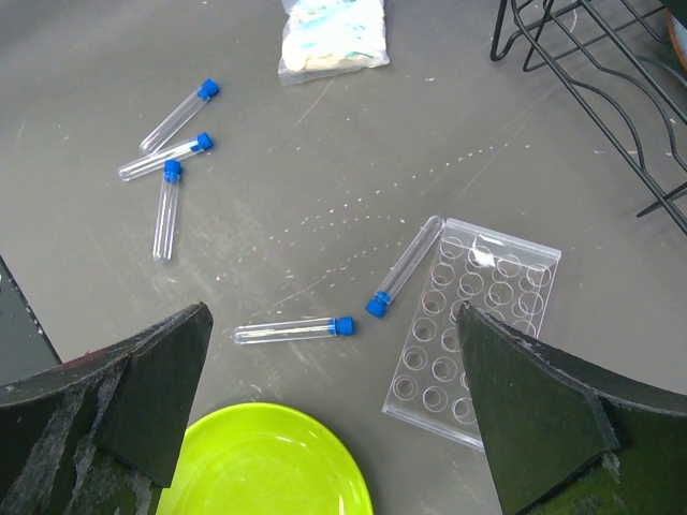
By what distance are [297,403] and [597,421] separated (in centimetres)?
24.4

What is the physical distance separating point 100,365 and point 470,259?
25.9 centimetres

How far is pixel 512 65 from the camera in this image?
0.35m

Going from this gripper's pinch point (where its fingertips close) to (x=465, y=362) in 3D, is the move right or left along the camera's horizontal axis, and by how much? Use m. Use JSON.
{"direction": "right", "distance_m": 0.045}

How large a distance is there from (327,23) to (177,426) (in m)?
0.35

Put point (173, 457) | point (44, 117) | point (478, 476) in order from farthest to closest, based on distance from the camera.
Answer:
point (44, 117) > point (478, 476) > point (173, 457)

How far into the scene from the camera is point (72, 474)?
0.07m

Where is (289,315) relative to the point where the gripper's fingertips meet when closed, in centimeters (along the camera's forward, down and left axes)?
(16.1, 2.0, 3.6)

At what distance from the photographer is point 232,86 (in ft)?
1.23

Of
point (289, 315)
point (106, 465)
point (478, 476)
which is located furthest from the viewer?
point (289, 315)

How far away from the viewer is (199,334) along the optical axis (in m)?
0.14

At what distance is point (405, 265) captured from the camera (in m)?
0.31

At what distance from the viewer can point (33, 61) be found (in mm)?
413

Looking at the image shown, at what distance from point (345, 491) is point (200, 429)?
0.10 metres

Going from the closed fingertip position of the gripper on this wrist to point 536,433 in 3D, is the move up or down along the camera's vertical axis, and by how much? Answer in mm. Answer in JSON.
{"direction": "down", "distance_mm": 18}

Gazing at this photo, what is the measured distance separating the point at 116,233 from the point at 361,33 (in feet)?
0.87

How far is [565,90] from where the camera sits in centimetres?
33.5

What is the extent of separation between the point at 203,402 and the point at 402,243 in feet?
0.61

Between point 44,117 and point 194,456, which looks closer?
point 194,456

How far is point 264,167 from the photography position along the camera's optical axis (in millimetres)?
348

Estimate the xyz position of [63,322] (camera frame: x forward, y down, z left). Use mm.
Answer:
(331, 49, 222)

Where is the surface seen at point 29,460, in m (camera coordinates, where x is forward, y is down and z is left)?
(0.063, 0.030, 0.048)

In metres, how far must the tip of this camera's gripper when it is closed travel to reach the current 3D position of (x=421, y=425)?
0.17

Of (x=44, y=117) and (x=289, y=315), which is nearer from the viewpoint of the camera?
(x=289, y=315)

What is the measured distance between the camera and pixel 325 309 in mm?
309

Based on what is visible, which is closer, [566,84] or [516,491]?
[516,491]

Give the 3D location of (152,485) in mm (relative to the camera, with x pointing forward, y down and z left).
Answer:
(105, 57, 48)
